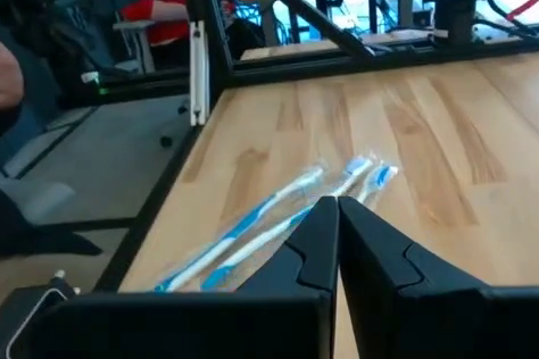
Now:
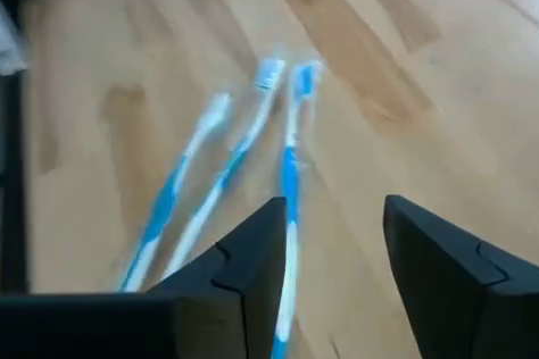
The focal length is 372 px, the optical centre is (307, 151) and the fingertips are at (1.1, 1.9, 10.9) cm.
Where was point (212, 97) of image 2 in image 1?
[311, 167]
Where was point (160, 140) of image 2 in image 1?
[265, 185]
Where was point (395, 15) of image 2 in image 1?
[473, 158]
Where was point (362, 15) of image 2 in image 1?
[445, 151]
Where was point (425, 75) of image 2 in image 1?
[481, 202]
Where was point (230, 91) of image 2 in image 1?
[324, 167]
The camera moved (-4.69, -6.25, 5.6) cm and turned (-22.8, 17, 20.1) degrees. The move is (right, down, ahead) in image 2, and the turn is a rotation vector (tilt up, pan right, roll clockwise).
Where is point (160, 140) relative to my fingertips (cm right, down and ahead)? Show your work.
Match in image 1: (265, 185)
Lens distortion: small
Without the rotation = (265, 185) rotated by (22.8, -17, -20.1) degrees = (131, 68)
Parallax in y = 68 - 140 = -72 px
Pixels from centre = 68 - 151 = -83 px
Depth = (focal length · move down - pixels from centre · move ahead) / parallax = (372 · (-6.25) - (-83) · 5.6) / (-72) = (-2325 - (-464.8)) / (-72) = -1860.2 / (-72) = 25.8 cm
Right of the camera = (x - centre x) · depth / focal length = (160 - 307) · 25.8 / 372 = -10.2 cm
Down from the camera = (y - centre y) · depth / focal length = (140 - 151) · 25.8 / 372 = -0.8 cm
Offset = (right, down, depth) - fingertips = (-10.2, -0.8, 25.8) - (1.1, 1.9, 10.9) = (-11.3, -2.7, 14.9) cm
If I closed now, would that point be between the fingertips? no
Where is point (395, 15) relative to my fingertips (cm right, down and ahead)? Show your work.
Match in image 1: (473, 158)
Lens distortion: small
Without the rotation = (473, 158) rotated by (22.8, -17, -20.1) degrees = (329, -31)
Parallax in x = 329 - 395 = -66 px
Pixels from centre = 329 - 307 = 22 px
Depth = (focal length · move right - pixels from centre · move ahead) / parallax = (372 · (-4.69) - 22 · 5.6) / (-66) = (-1744.68 - 123.2) / (-66) = -1867.88 / (-66) = 28.3 cm
Right of the camera = (x - centre x) · depth / focal length = (395 - 307) · 28.3 / 372 = 6.7 cm
Down from the camera = (y - centre y) · depth / focal length = (15 - 151) · 28.3 / 372 = -10.3 cm
Offset = (right, down, depth) - fingertips = (6.7, -10.3, 28.3) - (1.1, 1.9, 10.9) = (5.6, -12.2, 17.4) cm
If I closed now, would that point be between the fingertips? no
